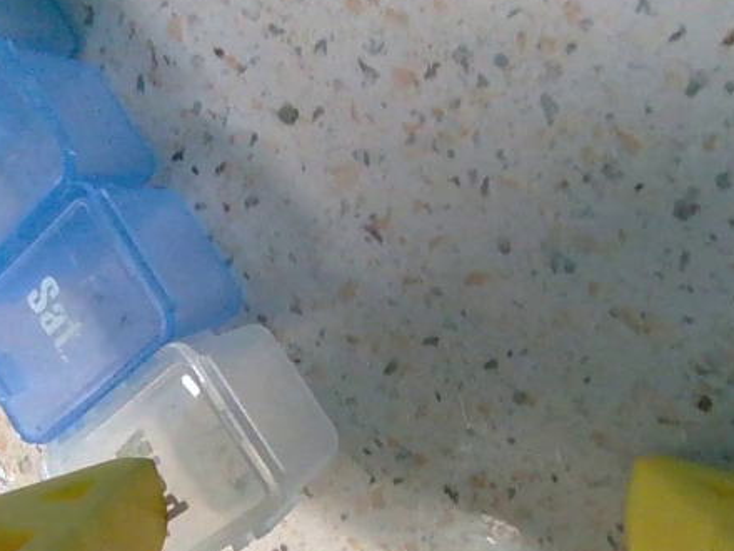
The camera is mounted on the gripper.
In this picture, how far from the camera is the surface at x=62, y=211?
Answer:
As far as I can tell, the surface at x=62, y=211 is 10.1 cm from the camera.
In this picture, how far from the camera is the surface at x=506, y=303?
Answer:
As far as I can tell, the surface at x=506, y=303 is 9.9 cm from the camera.
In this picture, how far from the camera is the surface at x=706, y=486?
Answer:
As far as I can tell, the surface at x=706, y=486 is 7.9 cm from the camera.
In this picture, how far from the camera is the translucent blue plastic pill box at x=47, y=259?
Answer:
As far as I can tell, the translucent blue plastic pill box at x=47, y=259 is 10.3 cm from the camera.
